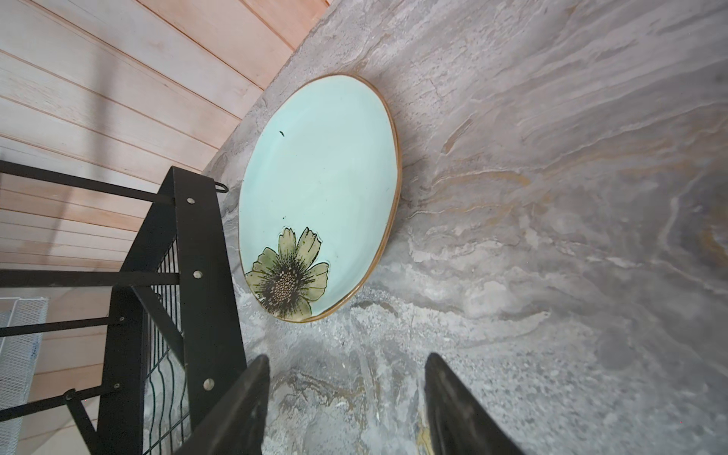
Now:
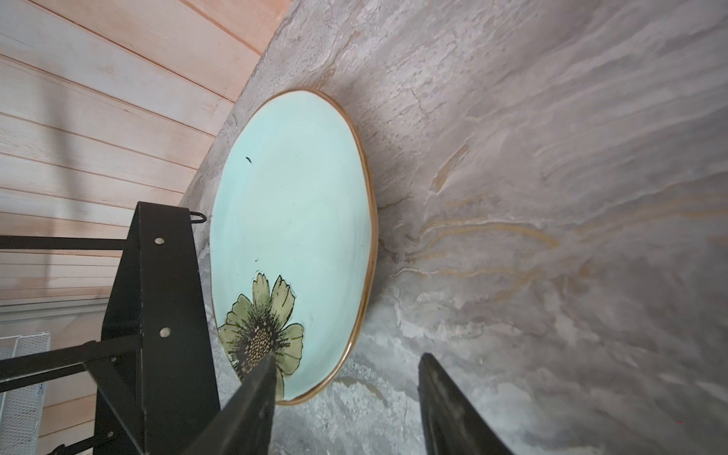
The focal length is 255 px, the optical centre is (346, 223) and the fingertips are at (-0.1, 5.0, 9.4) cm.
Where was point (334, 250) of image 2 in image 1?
[359, 201]
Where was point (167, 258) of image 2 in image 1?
[197, 215]
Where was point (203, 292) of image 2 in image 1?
[228, 250]
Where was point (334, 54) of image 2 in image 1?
[366, 51]
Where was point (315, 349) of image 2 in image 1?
[339, 277]
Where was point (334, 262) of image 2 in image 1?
[359, 210]
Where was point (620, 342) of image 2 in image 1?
[564, 241]
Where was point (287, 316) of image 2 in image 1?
[313, 258]
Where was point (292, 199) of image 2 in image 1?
[322, 165]
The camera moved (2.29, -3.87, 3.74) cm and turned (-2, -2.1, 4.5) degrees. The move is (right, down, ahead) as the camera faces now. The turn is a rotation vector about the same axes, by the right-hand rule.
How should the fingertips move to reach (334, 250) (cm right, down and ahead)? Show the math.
In image 1: (359, 201)
Lens distortion: small
Corrected for the turn = (359, 201) rotated by (2, 2.1, -4.5) degrees = (366, 191)
Shift in y = 191 - 250 = -59 px
Pixels from centre = 191 - 223 = -32 px
Depth = (focal length * move down - pixels from centre * move ahead) / shift = (255 * (-3.87) - (-32) * 3.74) / (-59) = (-986.85 - (-119.68)) / (-59) = -867.17 / (-59) = 14.7 cm
Right of the camera = (x - centre x) * depth / focal length = (334 - 346) * 14.7 / 255 = -0.7 cm
Down from the camera = (y - centre y) * depth / focal length = (250 - 223) * 14.7 / 255 = 1.6 cm
From the fingertips = (right, down, depth) - fingertips = (-0.7, 1.6, 14.7) - (-0.1, 5.0, 9.4) = (-0.6, -3.4, 5.3) cm
If I closed now, would that point be between the fingertips? no
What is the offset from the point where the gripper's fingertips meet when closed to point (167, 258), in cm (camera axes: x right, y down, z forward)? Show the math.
In image 1: (197, 215)
Lens distortion: small
Corrected for the turn = (197, 215) rotated by (2, 2.1, -4.5) degrees = (209, 217)
Shift in x = 209 - 167 = 42 px
Pixels from centre = 209 - 346 = -137 px
Depth = (focal length * move right - pixels from centre * move ahead) / shift = (255 * 2.29 - (-137) * 3.74) / 42 = (583.95 - (-512.38)) / 42 = 1096.33 / 42 = 26.1 cm
Right of the camera ~ -18.3 cm
Down from the camera ~ 3.4 cm
From the fingertips = (right, down, depth) - fingertips = (-18.3, 3.4, 26.1) - (-0.1, 5.0, 9.4) = (-18.2, -1.6, 16.7) cm
If I closed now, would that point be between the fingertips? no
